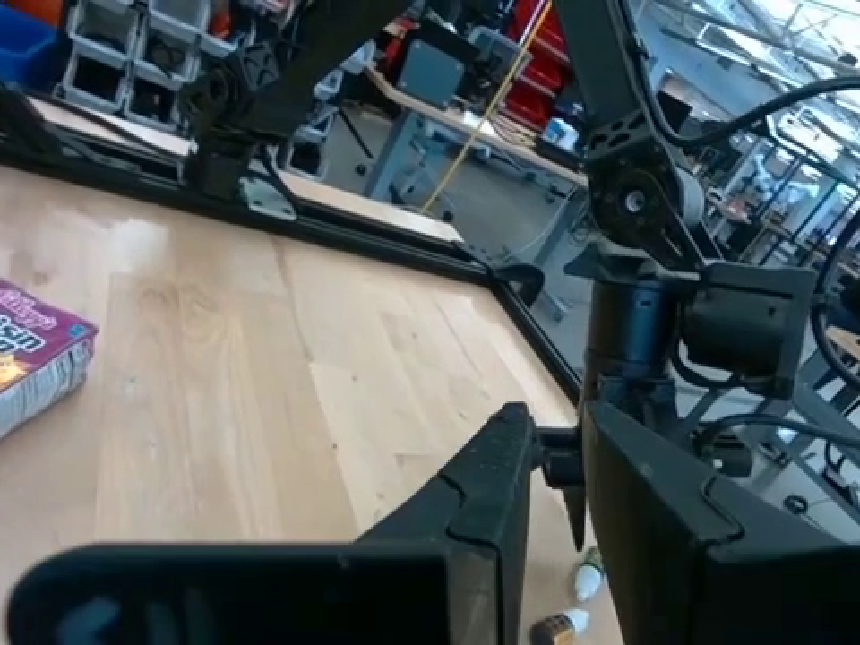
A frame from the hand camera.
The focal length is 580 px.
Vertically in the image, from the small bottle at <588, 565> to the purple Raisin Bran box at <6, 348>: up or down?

Up

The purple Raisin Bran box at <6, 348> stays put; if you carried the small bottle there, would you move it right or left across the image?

Left

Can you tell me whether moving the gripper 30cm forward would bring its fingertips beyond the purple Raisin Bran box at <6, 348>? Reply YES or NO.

YES

